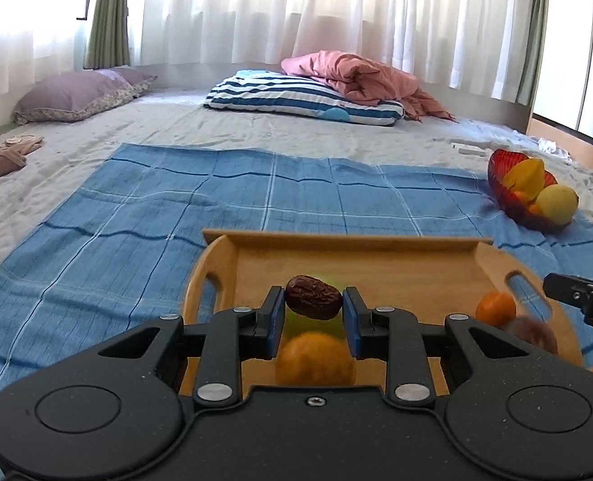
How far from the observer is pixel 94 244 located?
1.165ft

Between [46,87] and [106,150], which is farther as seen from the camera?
[46,87]

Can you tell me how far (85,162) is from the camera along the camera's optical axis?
584mm

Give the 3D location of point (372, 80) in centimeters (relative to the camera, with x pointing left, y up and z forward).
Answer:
(-26.2, 55.5, 105.3)

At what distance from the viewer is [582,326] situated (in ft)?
0.929

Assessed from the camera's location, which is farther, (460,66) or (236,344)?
(460,66)

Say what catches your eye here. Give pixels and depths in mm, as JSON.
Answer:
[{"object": "wooden tray", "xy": [354, 245], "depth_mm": 390}]

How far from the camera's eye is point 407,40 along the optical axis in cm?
139.5

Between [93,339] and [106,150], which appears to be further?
[106,150]

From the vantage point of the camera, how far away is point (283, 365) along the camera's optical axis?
207mm

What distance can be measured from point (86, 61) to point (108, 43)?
133mm

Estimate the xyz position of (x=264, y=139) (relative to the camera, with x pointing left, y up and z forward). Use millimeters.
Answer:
(80, 246, 801)

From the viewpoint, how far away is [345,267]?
1.199 feet

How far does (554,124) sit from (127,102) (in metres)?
2.009

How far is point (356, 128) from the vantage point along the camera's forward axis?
0.998 metres

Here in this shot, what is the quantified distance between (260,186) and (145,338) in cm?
45.3

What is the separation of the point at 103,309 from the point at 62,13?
1469mm

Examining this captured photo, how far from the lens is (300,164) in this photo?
0.618m
